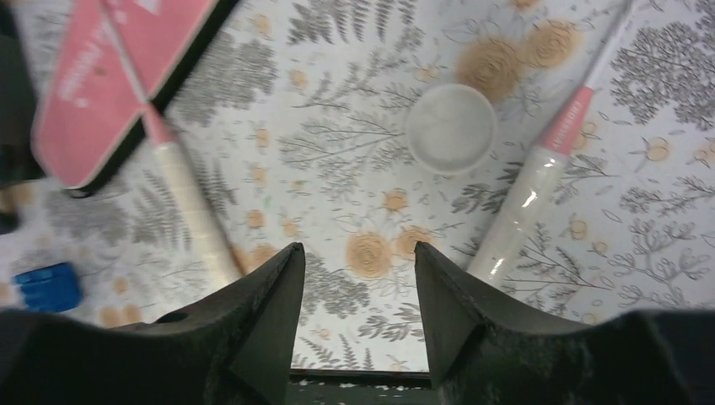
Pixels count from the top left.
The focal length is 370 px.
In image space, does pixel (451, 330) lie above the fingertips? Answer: No.
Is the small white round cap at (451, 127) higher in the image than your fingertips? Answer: Yes.
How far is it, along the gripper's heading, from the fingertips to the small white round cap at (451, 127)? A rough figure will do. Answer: Approx. 14 centimetres.
